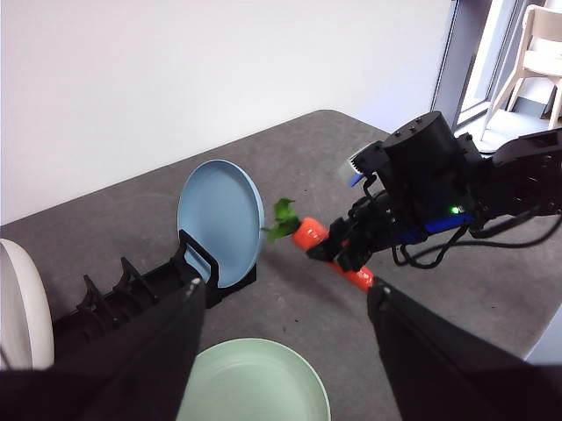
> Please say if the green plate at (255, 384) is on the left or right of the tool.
Left.
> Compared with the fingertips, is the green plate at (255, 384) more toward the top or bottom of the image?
Bottom.
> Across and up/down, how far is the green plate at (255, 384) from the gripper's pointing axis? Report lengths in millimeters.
Left: 42 millimeters and down: 321 millimeters.
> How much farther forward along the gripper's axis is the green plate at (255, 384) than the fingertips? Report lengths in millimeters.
292 millimeters.
